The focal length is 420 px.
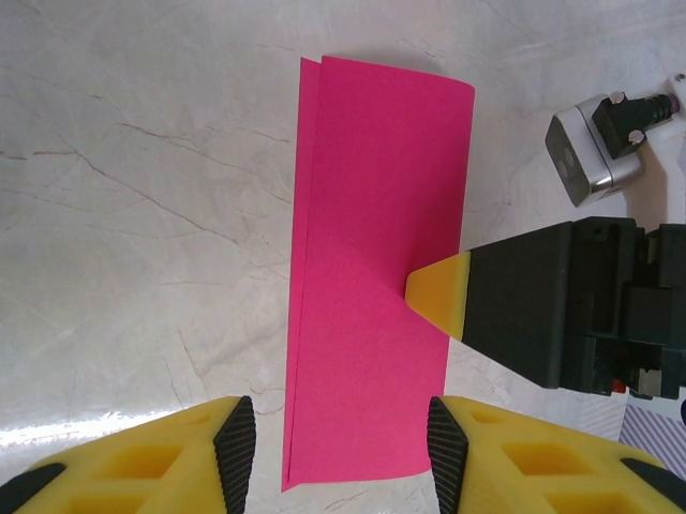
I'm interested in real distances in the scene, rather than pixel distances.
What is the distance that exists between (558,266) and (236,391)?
13.1 centimetres

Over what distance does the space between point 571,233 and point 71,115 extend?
0.166 meters

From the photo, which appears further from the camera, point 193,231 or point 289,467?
point 289,467

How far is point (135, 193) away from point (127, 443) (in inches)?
3.41

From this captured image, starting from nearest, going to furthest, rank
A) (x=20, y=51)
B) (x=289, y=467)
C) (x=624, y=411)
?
(x=20, y=51)
(x=289, y=467)
(x=624, y=411)

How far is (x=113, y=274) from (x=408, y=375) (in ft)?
0.505

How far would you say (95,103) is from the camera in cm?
12.2

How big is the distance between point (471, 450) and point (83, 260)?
0.118 metres

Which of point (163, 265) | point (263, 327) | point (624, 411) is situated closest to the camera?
point (163, 265)

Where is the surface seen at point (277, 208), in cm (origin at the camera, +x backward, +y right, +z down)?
(-16.9, -2.4, -2.0)

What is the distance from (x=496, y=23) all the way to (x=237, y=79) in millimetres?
185

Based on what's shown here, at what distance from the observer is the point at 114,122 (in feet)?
0.413

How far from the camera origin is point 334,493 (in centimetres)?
21.7

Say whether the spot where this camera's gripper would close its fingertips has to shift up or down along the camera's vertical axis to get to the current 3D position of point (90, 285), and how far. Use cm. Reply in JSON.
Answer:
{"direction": "up", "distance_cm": 2.7}

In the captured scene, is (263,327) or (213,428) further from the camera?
(263,327)

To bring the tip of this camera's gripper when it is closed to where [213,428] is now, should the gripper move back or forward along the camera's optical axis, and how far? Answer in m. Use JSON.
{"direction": "back", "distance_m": 0.019}

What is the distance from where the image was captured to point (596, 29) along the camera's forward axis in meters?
0.351

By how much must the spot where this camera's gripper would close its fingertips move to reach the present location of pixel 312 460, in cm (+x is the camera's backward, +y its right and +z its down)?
(-10.1, -1.2, 5.9)

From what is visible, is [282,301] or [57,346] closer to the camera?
[57,346]

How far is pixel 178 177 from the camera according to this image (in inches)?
5.55

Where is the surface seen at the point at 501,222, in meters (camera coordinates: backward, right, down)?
(-0.290, 0.113, -0.025)

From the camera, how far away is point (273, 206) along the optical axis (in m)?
0.167

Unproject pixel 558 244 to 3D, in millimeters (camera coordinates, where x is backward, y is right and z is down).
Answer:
(-149, 79, -5)

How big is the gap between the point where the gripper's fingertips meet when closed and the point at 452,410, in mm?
26

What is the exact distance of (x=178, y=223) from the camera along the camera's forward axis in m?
0.143

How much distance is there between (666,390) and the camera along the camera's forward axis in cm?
14.1

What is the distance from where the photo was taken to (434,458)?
8.9cm
